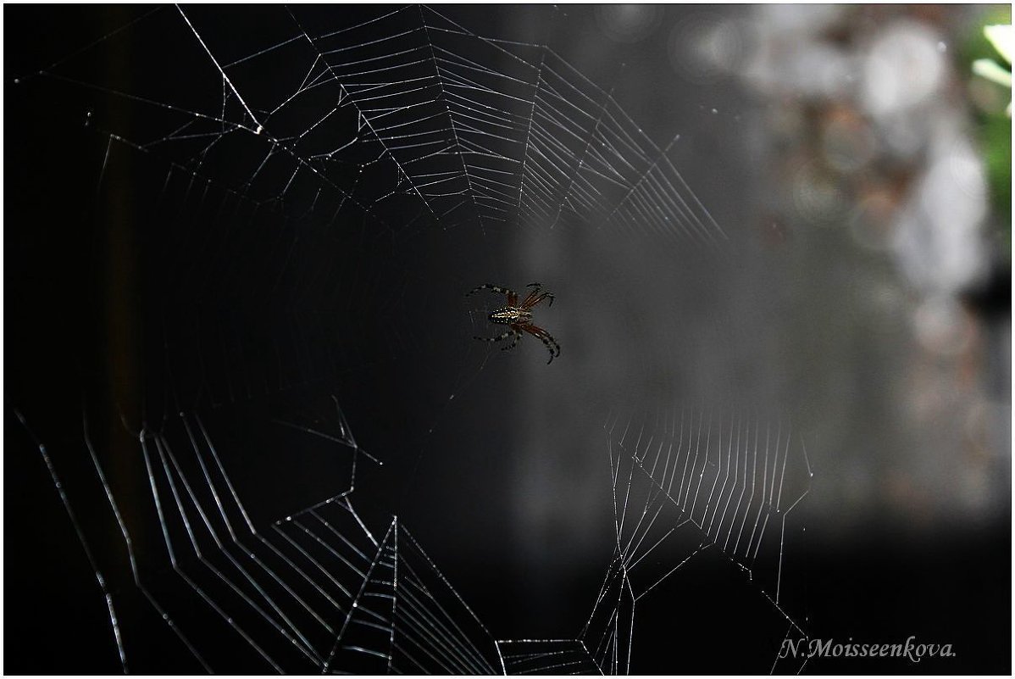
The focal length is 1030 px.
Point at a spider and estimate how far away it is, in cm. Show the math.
Pixel: (519, 317)
Edge pixels: (483, 284), (559, 353)
Size in pixels = sqrt((559 - 483)^2 + (353 - 284)^2) = 103 px
Physical size ≈ 2.9 cm
Depth = focal length * physical size / size in pixels = 1030 * 2.9 / 103 = 29.0 cm
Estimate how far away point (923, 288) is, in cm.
29.8
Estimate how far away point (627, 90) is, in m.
0.287
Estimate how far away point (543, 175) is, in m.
0.260
